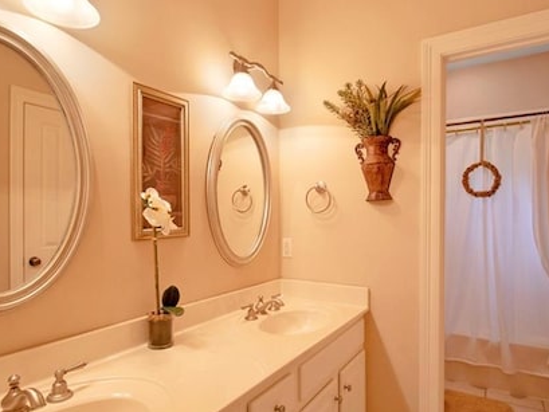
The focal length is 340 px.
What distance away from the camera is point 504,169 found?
2.72m

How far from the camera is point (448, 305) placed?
283 centimetres

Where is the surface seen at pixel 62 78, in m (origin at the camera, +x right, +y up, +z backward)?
(-0.68, 0.40, -1.10)

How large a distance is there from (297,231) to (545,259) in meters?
1.93

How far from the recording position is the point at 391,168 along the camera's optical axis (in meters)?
1.79

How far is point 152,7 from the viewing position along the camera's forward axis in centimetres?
143

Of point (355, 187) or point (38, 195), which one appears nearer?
point (38, 195)

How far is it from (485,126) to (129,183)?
9.06 feet

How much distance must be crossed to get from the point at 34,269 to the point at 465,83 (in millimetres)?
3343

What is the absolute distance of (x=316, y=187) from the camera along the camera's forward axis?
6.68ft

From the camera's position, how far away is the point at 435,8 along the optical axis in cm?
175

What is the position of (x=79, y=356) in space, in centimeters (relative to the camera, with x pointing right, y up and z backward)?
(-64, -50, -110)

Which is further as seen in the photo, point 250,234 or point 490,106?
point 490,106

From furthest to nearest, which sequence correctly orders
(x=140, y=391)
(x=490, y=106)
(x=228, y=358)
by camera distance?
1. (x=490, y=106)
2. (x=228, y=358)
3. (x=140, y=391)

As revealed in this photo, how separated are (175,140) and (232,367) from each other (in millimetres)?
960

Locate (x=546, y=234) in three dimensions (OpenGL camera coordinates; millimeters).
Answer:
(2013, -214, -2522)

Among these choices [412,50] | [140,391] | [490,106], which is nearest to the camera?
[140,391]

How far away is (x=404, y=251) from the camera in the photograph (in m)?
1.78

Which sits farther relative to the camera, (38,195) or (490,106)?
(490,106)

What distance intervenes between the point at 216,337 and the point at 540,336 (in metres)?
2.56

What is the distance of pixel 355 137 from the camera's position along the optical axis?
75.9 inches

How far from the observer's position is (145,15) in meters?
1.41

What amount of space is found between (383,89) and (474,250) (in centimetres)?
179
